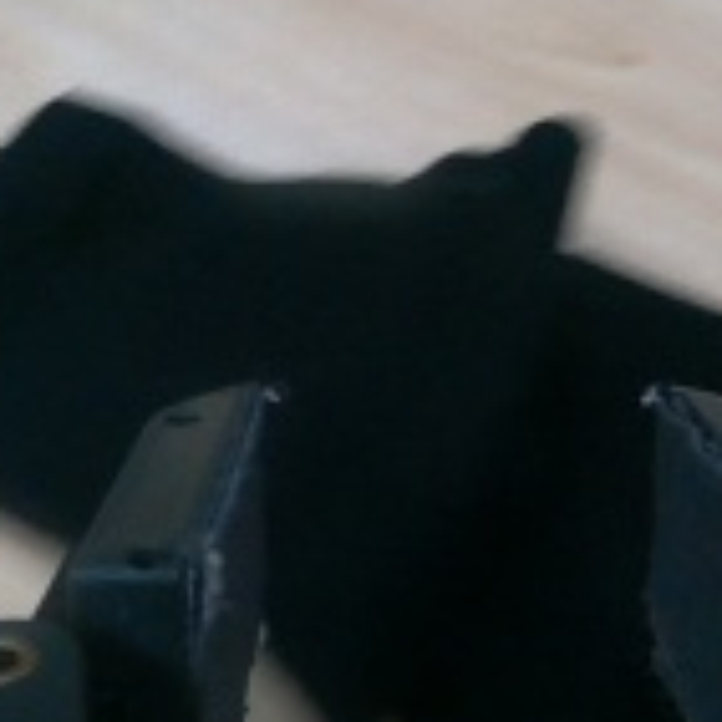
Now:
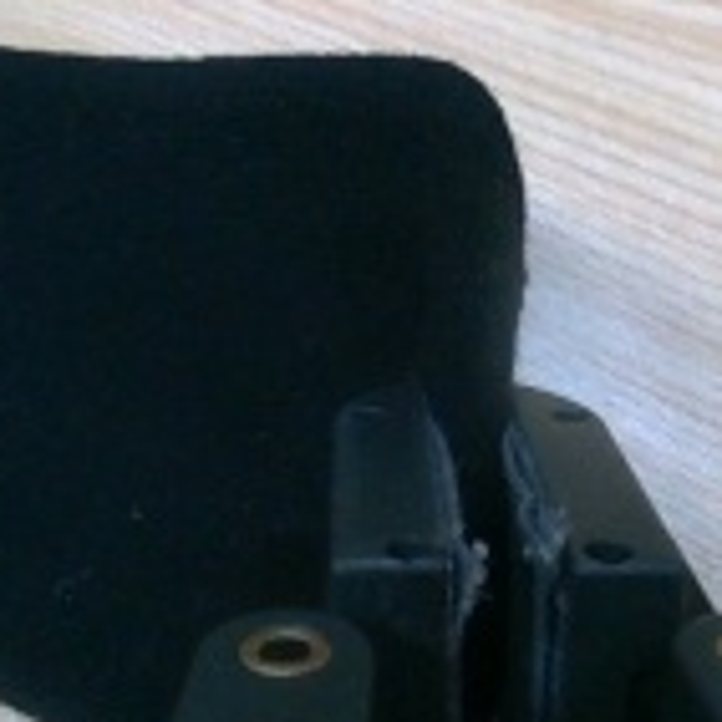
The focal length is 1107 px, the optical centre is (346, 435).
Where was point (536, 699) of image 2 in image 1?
on the gripper
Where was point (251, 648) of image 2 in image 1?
on the gripper
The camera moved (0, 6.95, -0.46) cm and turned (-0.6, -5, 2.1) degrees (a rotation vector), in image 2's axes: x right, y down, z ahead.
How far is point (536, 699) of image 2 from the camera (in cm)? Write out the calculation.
In image 1: it moves with the camera, so can't triangulate
Depth by eye: about 7.9 cm
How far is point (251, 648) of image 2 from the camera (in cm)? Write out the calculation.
In image 1: it moves with the camera, so can't triangulate
Depth by eye: about 7.3 cm
